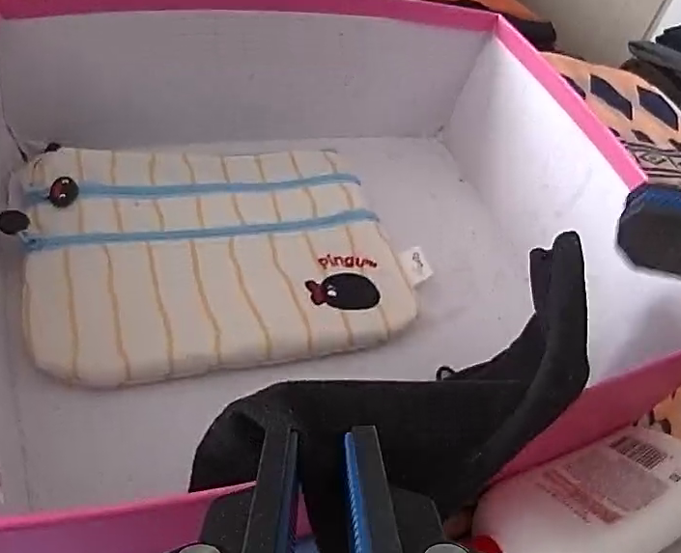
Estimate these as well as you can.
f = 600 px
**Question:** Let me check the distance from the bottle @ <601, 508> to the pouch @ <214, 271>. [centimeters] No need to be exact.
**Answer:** ~20 cm.

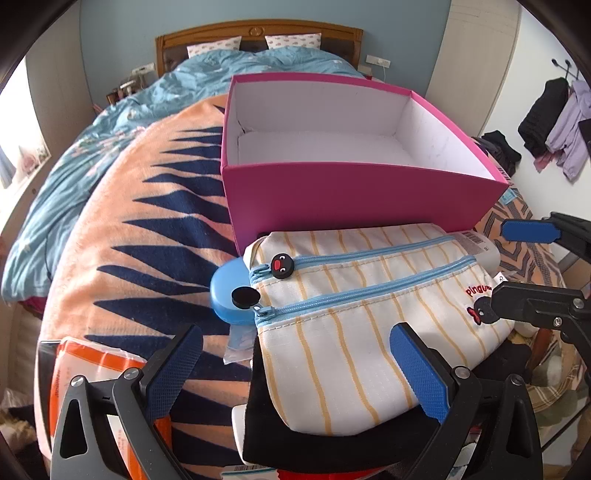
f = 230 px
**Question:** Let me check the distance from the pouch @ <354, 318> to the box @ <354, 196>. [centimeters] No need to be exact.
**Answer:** ~9 cm.

